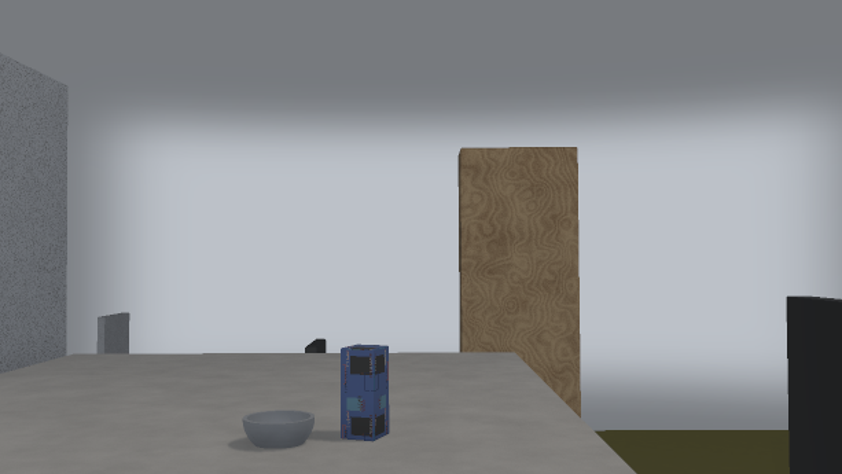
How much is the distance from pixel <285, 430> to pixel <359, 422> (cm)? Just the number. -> 7
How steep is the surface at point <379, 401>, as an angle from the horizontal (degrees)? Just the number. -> 90
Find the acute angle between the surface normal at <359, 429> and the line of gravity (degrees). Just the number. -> 90
